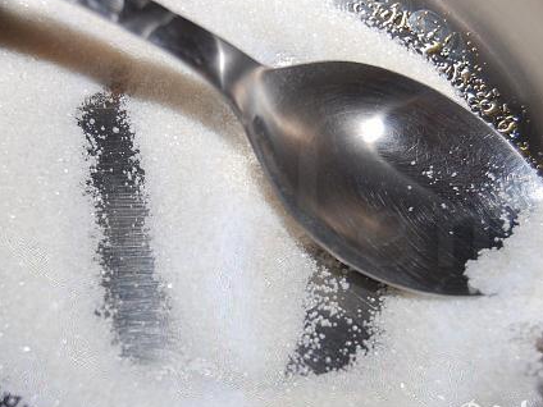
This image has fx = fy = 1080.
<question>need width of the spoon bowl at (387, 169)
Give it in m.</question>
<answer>0.034 meters</answer>
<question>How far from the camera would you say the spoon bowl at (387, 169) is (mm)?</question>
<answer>194 millimeters</answer>
